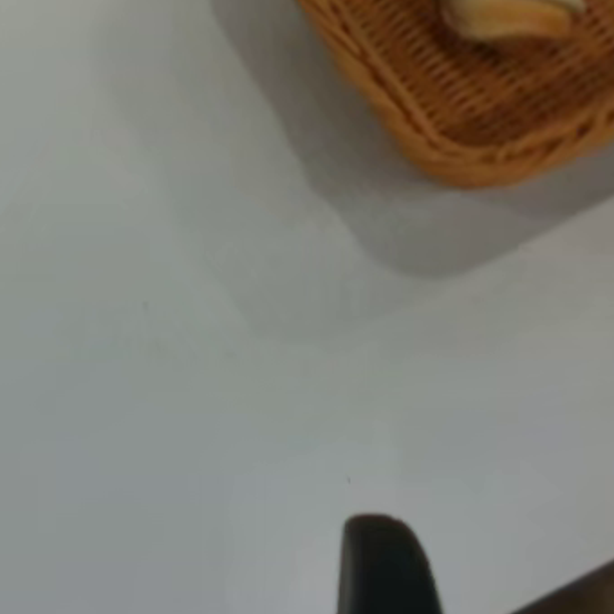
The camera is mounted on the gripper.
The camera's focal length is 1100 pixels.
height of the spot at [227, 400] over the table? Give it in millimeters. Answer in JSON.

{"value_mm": 0}

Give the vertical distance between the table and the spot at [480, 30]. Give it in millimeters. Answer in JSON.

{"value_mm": 42}

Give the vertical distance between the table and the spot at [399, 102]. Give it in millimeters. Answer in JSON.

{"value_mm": 89}

